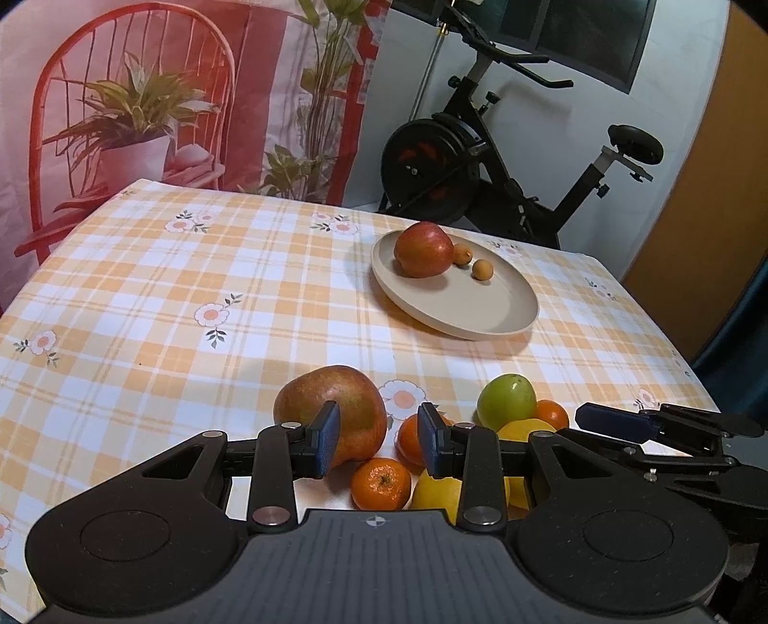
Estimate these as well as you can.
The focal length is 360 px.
Prompt: In terms of the image's left and right, which way does the green fruit at pixel (506, 401) go to reach the reddish-brown apple at pixel (357, 405)?
Response: left

Prompt: In the camera's frame, what displacement brings the exercise bike at pixel (485, 159) to where the reddish-brown apple at pixel (357, 405) is? Give left/right, up/down and forward/back. Roughly is fine.
Response: 0.43 meters to the left; 0.68 meters down; 1.03 meters back

Prompt: Using the wrist camera's axes, express the position of the green fruit at pixel (506, 401) relative to the red apple at pixel (423, 250) as left/right, up/down and forward/back distances. Roughly is fine.
Response: 0.04 meters to the right; 0.13 meters down; 0.12 meters back

Prompt: In the photo, compared with the exercise bike at pixel (485, 159), is the beige plate at pixel (499, 307) down or up?
Response: down

Prompt: From where the camera sits, is the beige plate at pixel (499, 307) farther or closer than the exercise bike at pixel (485, 159)?
Response: closer

Prompt: Is the red apple at pixel (423, 250) thinner than 0.15 meters in width? True or false?
Response: true

Prompt: For the beige plate at pixel (499, 307), the stationary target, which direction must the reddish-brown apple at pixel (357, 405) be moved horizontally in the image?
Response: right

